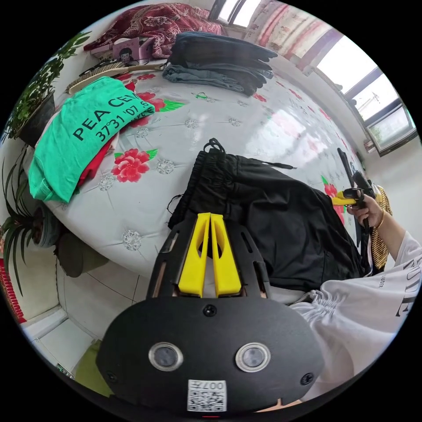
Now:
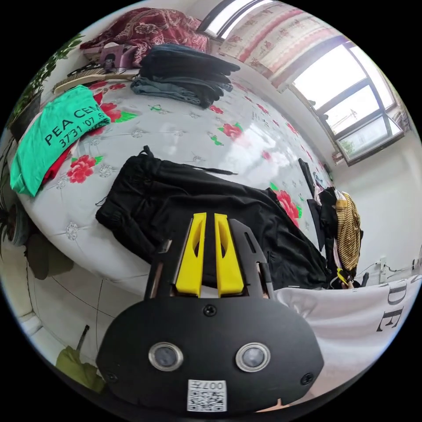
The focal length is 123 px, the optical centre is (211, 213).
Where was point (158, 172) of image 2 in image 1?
[238, 172]
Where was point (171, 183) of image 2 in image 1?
[251, 182]
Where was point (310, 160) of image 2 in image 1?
[345, 149]
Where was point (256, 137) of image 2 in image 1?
[300, 126]
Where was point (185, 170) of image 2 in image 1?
[260, 168]
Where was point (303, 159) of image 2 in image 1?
[342, 149]
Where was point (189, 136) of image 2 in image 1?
[246, 127]
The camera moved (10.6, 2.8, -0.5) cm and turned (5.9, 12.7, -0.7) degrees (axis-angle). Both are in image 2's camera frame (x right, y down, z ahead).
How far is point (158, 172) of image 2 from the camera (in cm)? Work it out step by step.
Same point in image 1: (238, 172)
Lens distortion: too large to triangulate
Depth by eye ~ 22.2 cm
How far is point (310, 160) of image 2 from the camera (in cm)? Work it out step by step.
Same point in image 1: (345, 149)
Lens distortion: too large to triangulate
Depth by eye ~ 103.3 cm
